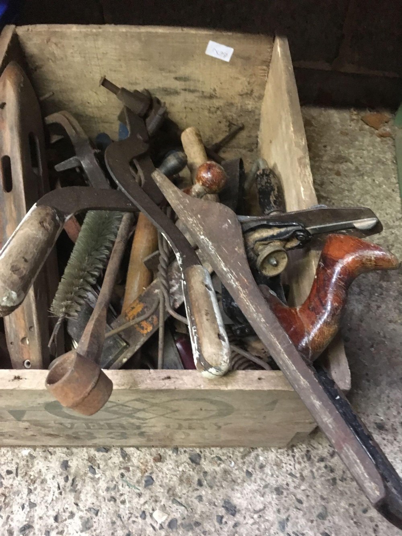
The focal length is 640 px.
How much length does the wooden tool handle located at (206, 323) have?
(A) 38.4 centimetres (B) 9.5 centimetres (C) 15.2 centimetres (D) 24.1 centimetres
(B) 9.5 centimetres

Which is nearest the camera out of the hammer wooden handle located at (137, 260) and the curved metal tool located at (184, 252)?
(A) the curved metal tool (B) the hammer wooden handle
(A) the curved metal tool

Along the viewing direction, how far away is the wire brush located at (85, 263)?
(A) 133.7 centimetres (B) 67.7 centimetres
(B) 67.7 centimetres

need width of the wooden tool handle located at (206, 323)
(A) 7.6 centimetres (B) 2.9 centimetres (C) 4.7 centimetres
(B) 2.9 centimetres

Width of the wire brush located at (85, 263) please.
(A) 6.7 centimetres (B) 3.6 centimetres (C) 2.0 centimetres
(B) 3.6 centimetres

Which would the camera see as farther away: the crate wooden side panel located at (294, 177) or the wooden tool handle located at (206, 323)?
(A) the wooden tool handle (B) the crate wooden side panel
(B) the crate wooden side panel

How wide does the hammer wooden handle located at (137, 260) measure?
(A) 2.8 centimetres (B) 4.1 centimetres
(A) 2.8 centimetres

